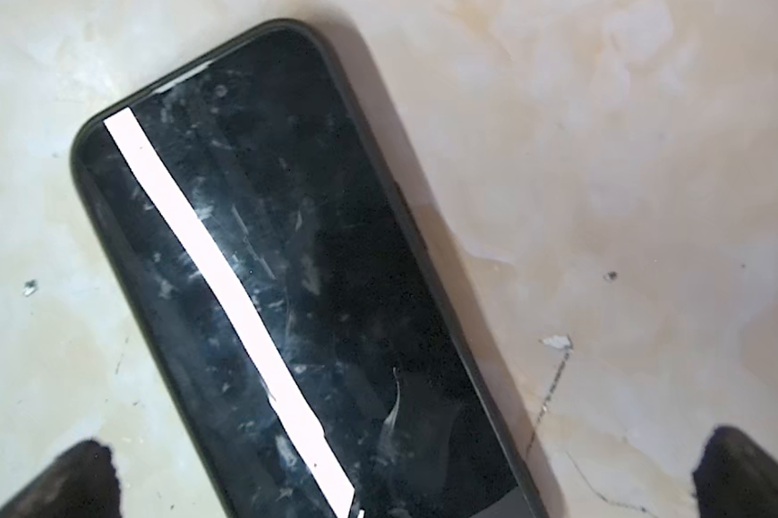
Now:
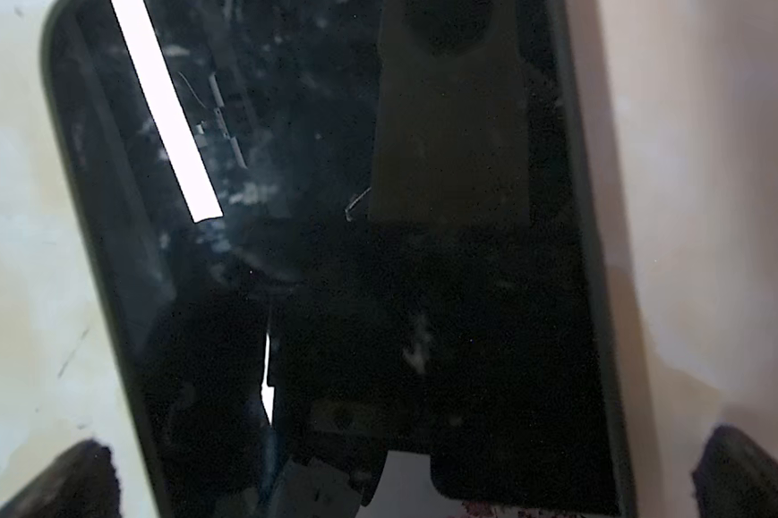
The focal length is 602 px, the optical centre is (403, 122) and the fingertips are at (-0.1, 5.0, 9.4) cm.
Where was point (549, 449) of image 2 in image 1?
[402, 315]
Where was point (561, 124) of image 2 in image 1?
[353, 128]
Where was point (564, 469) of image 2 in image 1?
[416, 330]
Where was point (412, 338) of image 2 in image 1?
[306, 273]
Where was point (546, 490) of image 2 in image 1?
[410, 348]
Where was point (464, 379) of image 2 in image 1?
[343, 291]
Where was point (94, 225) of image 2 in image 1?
[118, 260]
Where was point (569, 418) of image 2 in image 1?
[410, 299]
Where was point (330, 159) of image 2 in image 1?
[237, 182]
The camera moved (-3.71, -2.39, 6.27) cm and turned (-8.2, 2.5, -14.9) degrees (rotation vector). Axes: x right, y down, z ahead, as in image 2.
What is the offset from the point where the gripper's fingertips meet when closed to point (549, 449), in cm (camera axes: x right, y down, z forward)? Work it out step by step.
Same point in image 1: (402, 315)
Lens distortion: small
Corrected for the turn = (402, 315) rotated by (8.2, -2.5, 14.9) degrees = (339, 215)
Parallax in y = 215 - 449 = -234 px
Pixels from centre = 215 - 122 = 93 px
Depth = (focal length * move down - pixels from centre * move ahead) / parallax = (602 * (-2.39) - 93 * 6.27) / (-234) = (-1438.78 - 583.11) / (-234) = -2021.89 / (-234) = 8.6 cm
Right of the camera: about 2.1 cm
Down from the camera: about 4.4 cm
Offset = (right, down, depth) - fingertips = (2.1, 4.4, 8.6) - (-0.1, 5.0, 9.4) = (2.2, -0.6, -0.8) cm
Would closing now pinch that exact spot? maybe
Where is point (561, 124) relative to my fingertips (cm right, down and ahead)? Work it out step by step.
Same point in image 1: (353, 128)
Lens distortion: small
Corrected for the turn = (353, 128) rotated by (8.2, -2.5, 14.9) degrees = (337, 25)
Parallax in x = 337 - 561 = -224 px
Pixels from centre = 337 - 403 = -66 px
Depth = (focal length * move right - pixels from centre * move ahead) / parallax = (602 * (-3.71) - (-66) * 6.27) / (-224) = (-2233.42 - (-413.82)) / (-224) = -1819.6 / (-224) = 8.1 cm
Right of the camera = (x - centre x) * depth / focal length = (561 - 403) * 8.1 / 602 = 2.1 cm
Down from the camera = (y - centre y) * depth / focal length = (124 - 122) * 8.1 / 602 = 0.0 cm
Offset = (right, down, depth) - fingertips = (2.1, 0.0, 8.1) - (-0.1, 5.0, 9.4) = (2.2, -5.0, -1.3) cm
Would closing now pinch that exact spot? no
